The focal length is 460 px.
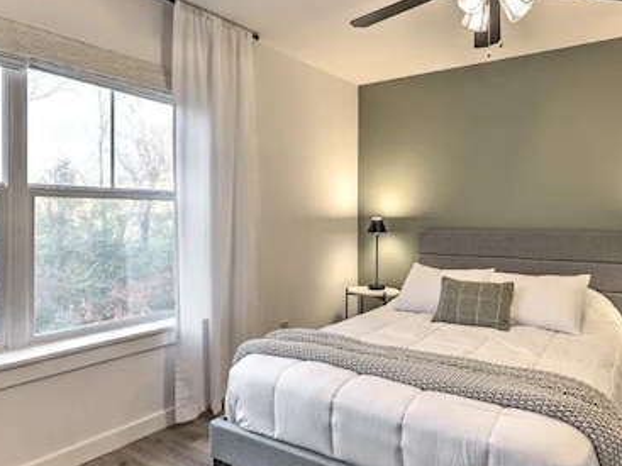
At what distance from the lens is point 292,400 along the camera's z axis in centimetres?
219

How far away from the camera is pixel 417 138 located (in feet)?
14.4

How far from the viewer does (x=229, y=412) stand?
2.48 meters

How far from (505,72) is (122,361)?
3.64 m

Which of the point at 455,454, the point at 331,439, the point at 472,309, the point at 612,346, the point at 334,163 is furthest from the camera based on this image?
the point at 334,163

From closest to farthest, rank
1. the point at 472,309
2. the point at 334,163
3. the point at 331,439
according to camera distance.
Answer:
the point at 331,439 → the point at 472,309 → the point at 334,163

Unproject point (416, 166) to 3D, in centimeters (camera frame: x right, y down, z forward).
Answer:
(106, -65, 442)

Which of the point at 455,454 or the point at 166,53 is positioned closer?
the point at 455,454

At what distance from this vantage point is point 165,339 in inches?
127

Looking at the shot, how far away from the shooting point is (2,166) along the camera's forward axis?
2.65m

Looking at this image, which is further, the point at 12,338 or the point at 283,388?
the point at 12,338

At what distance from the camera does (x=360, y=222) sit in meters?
4.92

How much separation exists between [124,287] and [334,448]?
1811 millimetres

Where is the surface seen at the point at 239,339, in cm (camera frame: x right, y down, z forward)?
(-48, 77, 350)

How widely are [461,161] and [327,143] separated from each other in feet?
4.25

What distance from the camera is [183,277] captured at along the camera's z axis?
126 inches

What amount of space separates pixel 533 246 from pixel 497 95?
1.37 metres

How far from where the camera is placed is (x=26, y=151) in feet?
8.85

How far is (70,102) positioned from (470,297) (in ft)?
9.01

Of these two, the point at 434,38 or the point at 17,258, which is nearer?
the point at 17,258

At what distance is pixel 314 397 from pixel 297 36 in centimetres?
270

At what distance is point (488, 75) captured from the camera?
12.8 feet

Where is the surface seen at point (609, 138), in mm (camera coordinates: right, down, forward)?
(2331, -742, 3268)
